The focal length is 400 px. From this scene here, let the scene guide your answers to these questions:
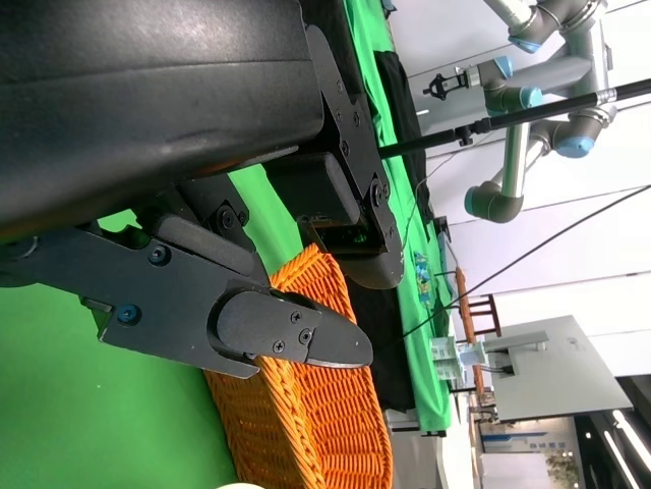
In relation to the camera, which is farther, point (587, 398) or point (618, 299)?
point (618, 299)

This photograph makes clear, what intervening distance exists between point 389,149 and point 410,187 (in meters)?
0.278

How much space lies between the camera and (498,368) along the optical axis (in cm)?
138.5

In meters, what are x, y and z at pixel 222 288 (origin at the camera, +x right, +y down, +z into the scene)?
(-0.025, 0.010, 0.092)

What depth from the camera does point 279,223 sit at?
1.703 ft

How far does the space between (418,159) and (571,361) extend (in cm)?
81.9

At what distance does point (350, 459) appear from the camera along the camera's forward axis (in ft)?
1.482

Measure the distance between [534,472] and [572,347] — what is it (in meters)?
4.424

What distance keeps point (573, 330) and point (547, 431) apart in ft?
13.659

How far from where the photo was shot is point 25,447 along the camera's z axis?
200 mm

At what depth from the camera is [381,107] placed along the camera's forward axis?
850 millimetres

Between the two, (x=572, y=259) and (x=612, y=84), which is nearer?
(x=612, y=84)

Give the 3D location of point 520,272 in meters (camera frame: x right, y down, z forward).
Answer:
(0.913, 0.132, 1.927)

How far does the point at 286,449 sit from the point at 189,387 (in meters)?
0.091

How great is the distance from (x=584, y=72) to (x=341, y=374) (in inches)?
57.82

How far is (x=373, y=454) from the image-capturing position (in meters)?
0.459

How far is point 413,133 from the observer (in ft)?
3.869

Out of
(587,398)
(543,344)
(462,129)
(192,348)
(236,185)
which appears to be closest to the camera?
(192,348)

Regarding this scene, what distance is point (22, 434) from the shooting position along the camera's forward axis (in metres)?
0.200

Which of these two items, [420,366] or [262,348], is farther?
[420,366]

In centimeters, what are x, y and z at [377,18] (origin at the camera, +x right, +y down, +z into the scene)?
(13.3, -65.3, 114.6)

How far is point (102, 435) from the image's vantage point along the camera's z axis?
238mm

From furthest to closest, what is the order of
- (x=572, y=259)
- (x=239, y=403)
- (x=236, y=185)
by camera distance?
1. (x=572, y=259)
2. (x=236, y=185)
3. (x=239, y=403)
